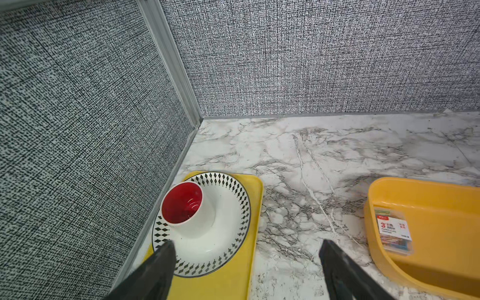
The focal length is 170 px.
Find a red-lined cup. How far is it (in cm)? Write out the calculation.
Position in the image: (181, 205)
Edges: (172, 187), (201, 235)
Span in the image = sqrt((201 - 172)^2 + (235 - 187)^2) = 56 px
Physical span ≈ 10.2 cm
Distance from the camera = focal length * physical span / span in the image = 170 * 10.2 / 56 = 31.0 cm
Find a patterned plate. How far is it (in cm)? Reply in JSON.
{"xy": [223, 234], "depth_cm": 33.6}
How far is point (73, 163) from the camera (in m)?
0.29
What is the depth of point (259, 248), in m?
0.32
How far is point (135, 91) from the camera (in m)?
0.41
